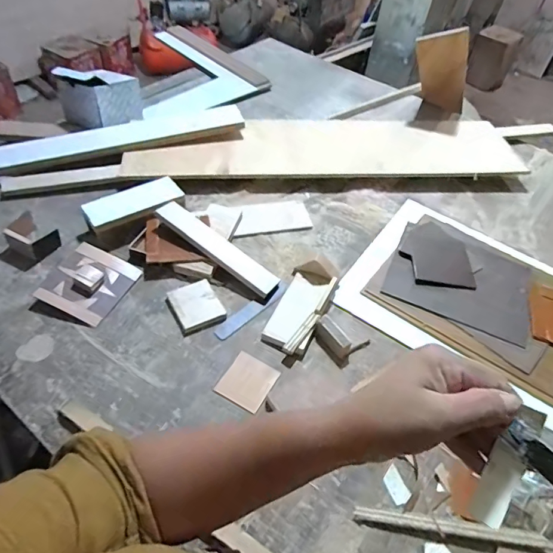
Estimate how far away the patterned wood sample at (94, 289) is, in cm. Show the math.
Endpoints: (33, 296), (142, 273)
Real span: about 17.8 cm
Span in pixels = sqrt((142 - 33)^2 + (296 - 273)^2) = 111 px
Focal length: about 440 px
Depth = focal length * real span / span in pixels = 440 * 17.8 / 111 = 70.6 cm
